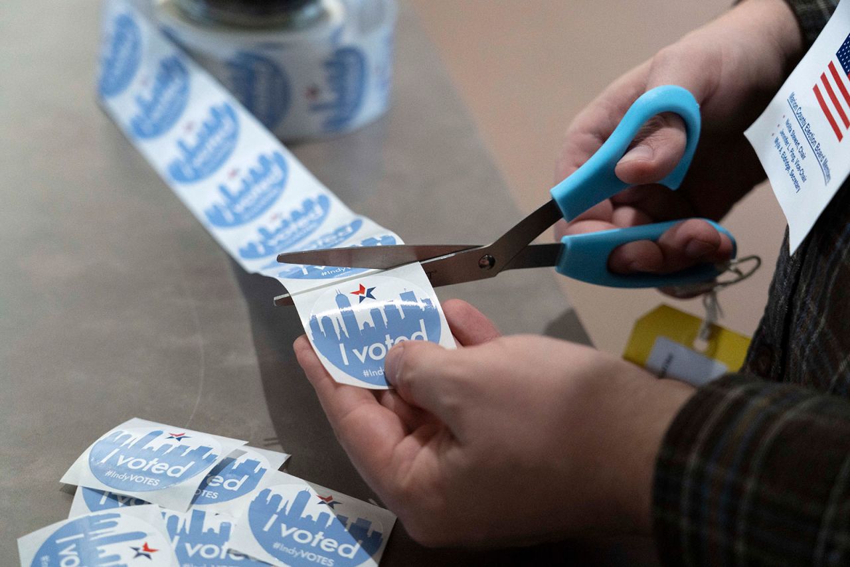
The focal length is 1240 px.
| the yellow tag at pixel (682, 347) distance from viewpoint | 575 mm |
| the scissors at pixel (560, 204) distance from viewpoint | 537 mm |
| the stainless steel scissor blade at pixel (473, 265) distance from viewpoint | 540 mm |
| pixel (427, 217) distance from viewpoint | 654 mm |
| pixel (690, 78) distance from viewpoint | 571 mm |
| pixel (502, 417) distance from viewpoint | 441 mm |
